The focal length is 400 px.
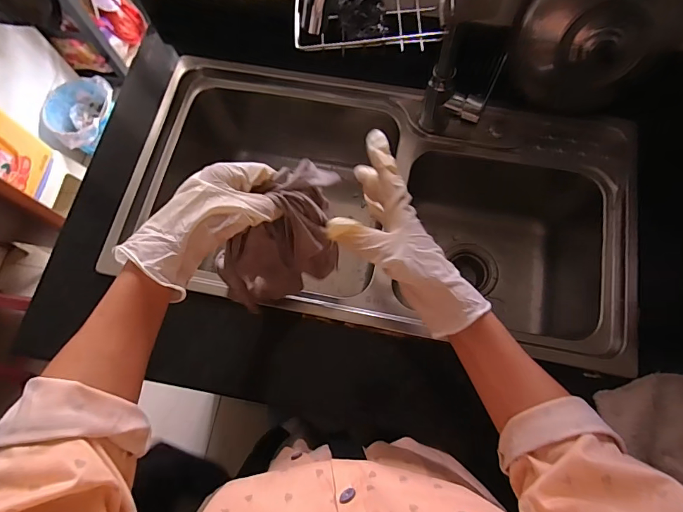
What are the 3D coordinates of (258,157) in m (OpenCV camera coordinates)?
(-0.183, -0.217, 0.889)

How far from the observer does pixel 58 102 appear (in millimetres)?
1407

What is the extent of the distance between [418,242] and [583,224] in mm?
407

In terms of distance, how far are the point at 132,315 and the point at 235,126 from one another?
0.583 m

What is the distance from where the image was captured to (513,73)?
596 millimetres

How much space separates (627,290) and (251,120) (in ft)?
2.394

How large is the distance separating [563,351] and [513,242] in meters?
0.259

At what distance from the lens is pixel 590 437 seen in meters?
0.296

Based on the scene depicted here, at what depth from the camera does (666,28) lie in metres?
0.521

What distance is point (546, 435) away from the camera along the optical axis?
306 mm

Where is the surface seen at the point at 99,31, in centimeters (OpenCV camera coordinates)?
(-81.4, -75.6, 137.4)

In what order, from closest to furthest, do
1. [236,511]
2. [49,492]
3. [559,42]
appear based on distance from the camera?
1. [49,492]
2. [236,511]
3. [559,42]

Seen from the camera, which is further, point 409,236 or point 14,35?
point 14,35

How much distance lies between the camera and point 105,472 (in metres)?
0.259

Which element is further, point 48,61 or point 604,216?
point 48,61

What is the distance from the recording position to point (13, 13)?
45.13 inches

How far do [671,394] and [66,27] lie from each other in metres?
1.833

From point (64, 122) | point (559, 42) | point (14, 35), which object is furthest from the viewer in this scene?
point (64, 122)

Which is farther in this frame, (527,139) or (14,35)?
(14,35)

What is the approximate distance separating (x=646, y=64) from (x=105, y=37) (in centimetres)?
157.1

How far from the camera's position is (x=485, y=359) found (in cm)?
34.7

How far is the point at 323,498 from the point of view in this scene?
0.296 meters

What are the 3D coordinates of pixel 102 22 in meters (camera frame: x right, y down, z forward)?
(-0.813, -0.792, 1.388)
